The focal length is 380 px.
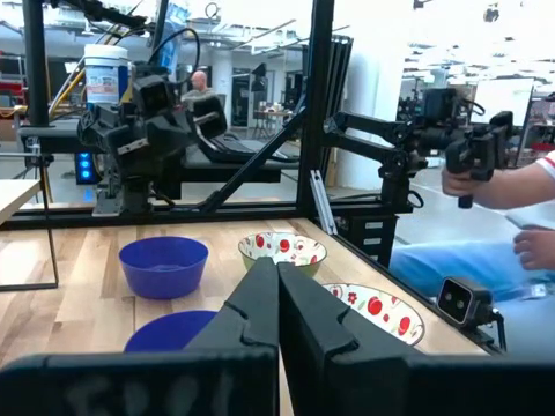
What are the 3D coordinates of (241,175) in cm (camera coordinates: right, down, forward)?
(-8.2, -7.2, 82.4)

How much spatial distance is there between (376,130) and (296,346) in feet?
2.82

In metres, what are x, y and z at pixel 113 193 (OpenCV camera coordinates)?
(-0.371, -0.033, 0.818)

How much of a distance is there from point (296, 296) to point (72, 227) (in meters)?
0.75

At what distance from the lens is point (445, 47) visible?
14.712 ft

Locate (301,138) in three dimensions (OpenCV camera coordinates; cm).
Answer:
(5.0, -15.5, 84.1)

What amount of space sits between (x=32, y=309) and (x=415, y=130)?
768 millimetres

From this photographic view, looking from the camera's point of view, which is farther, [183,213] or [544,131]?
[544,131]

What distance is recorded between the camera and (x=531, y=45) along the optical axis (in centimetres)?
429.2

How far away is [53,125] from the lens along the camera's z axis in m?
1.06

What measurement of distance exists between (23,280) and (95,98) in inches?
25.51

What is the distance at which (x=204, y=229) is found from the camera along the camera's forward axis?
75.7 centimetres

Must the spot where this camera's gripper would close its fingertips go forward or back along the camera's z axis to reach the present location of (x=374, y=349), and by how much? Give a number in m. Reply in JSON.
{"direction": "back", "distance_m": 0.049}

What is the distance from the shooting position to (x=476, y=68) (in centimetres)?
446.6

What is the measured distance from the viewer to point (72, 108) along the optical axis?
1.18 metres

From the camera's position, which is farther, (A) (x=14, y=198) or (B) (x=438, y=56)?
(B) (x=438, y=56)

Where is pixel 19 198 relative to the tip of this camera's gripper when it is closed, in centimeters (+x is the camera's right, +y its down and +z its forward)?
(-26.5, -3.0, 25.0)

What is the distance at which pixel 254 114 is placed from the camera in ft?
13.67

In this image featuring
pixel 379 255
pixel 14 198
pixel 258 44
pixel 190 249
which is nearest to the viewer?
pixel 14 198

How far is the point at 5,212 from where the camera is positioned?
0.33 meters

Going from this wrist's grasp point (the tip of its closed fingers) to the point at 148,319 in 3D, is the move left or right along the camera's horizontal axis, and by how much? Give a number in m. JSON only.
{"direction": "left", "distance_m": 0.161}

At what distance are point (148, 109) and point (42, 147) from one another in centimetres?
62.7

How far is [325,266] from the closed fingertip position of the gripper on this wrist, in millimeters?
548

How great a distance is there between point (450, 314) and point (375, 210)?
1.330 feet

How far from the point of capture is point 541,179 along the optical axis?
766 millimetres

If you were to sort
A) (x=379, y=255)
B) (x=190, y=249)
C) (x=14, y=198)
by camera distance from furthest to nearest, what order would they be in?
(x=379, y=255)
(x=190, y=249)
(x=14, y=198)

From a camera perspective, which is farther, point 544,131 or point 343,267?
point 544,131
